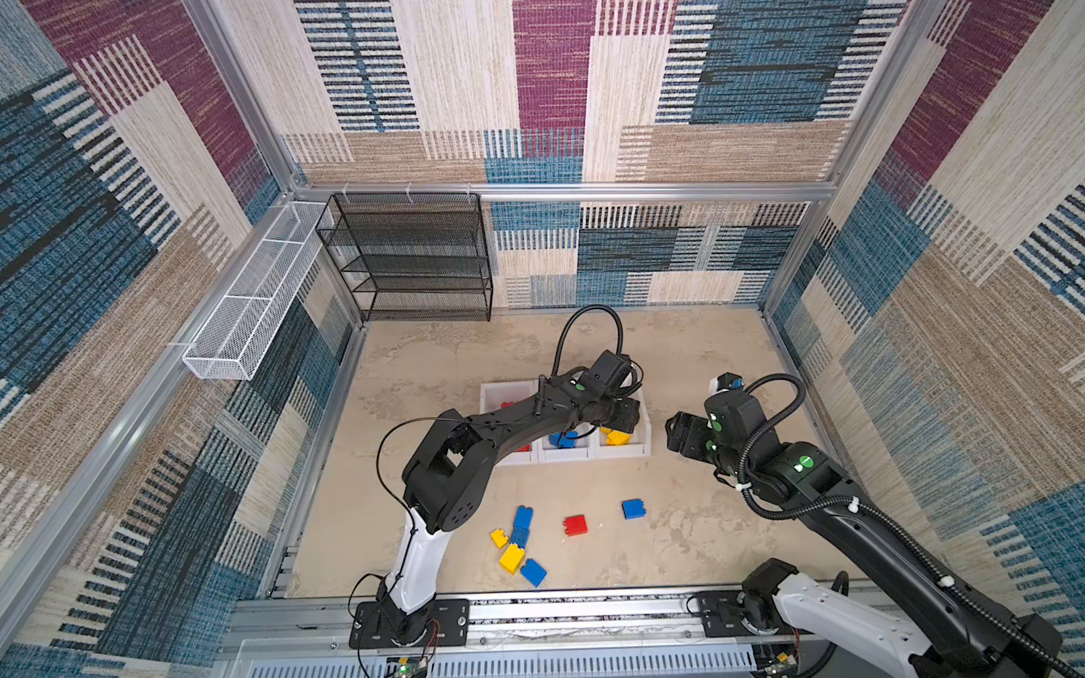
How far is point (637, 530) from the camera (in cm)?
84.9
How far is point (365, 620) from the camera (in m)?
0.749
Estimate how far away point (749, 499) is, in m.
0.534
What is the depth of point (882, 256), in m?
0.839
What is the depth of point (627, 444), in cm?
95.6
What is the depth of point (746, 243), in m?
1.112
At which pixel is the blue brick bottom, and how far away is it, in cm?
(532, 570), 80.2 cm
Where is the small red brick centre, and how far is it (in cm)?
(573, 525), 85.0 cm
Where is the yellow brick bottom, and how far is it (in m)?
(511, 560), 0.794 m
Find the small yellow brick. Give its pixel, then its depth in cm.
(499, 538), 83.1 cm
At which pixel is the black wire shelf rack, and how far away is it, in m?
(399, 256), 1.116 m
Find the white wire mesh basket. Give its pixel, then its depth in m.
(234, 337), 0.718 m
